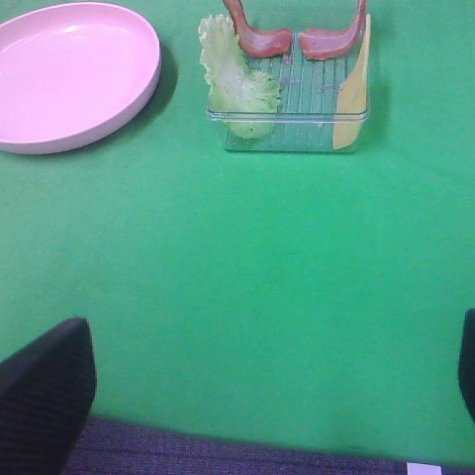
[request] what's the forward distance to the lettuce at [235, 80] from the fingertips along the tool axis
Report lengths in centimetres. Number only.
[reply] 36.7
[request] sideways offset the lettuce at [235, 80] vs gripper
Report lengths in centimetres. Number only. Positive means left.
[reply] +2.6
